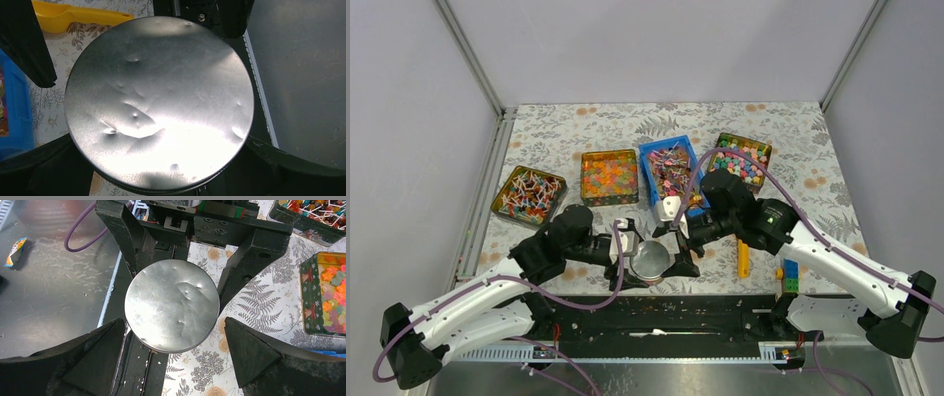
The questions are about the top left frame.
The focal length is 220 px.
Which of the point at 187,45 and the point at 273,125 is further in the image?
the point at 273,125

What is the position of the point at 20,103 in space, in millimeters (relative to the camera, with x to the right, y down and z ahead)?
(-219, 7, 299)

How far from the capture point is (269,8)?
17.08 inches

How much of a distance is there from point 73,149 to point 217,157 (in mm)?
65

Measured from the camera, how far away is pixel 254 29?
0.413m

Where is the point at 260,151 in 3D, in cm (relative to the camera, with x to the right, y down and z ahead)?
(3.6, 2.3, 9.2)

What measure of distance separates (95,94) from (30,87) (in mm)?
337

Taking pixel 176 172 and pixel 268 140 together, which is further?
pixel 268 140

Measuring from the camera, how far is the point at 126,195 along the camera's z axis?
0.982 ft

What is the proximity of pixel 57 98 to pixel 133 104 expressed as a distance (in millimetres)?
313

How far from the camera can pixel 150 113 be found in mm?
89

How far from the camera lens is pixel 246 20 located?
9.6 cm

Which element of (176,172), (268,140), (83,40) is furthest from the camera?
(83,40)

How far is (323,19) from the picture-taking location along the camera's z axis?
0.428m

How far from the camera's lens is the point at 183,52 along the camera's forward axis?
0.329ft

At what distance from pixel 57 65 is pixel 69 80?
0.325m

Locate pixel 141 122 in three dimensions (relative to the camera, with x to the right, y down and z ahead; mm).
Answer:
(-13, 10, 88)

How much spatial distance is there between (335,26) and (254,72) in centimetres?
20.0

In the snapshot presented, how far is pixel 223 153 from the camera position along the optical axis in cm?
8.5

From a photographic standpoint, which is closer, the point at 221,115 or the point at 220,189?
the point at 221,115

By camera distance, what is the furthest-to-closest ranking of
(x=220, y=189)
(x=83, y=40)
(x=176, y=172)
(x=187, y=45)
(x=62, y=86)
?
(x=83, y=40) → (x=62, y=86) → (x=220, y=189) → (x=187, y=45) → (x=176, y=172)

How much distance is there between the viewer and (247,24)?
0.098 metres

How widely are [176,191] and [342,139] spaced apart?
0.366 metres
